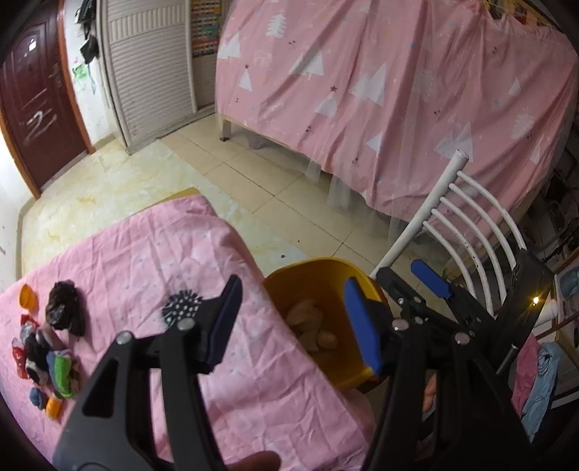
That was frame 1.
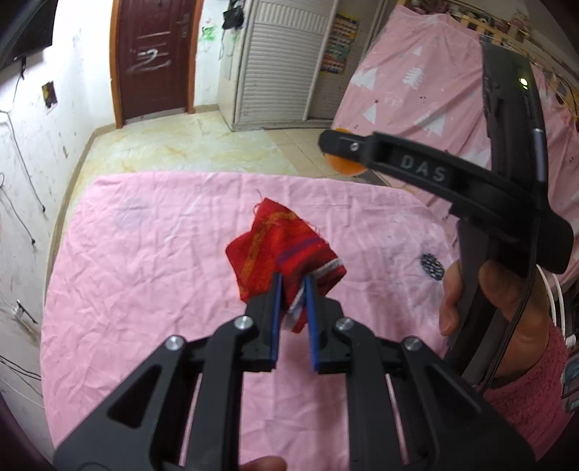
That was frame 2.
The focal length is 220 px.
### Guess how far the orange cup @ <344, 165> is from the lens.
Roughly 6.2 in

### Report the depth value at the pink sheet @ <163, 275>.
Roughly 7.4 in

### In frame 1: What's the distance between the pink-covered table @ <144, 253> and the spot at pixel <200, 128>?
Roughly 76.7 in

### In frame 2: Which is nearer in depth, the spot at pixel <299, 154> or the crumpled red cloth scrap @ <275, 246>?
The crumpled red cloth scrap @ <275, 246>

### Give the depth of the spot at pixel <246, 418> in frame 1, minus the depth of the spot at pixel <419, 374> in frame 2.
3.7 in

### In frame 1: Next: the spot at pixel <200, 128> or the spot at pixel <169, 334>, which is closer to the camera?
The spot at pixel <169, 334>

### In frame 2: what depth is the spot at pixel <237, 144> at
Roughly 68.6 in

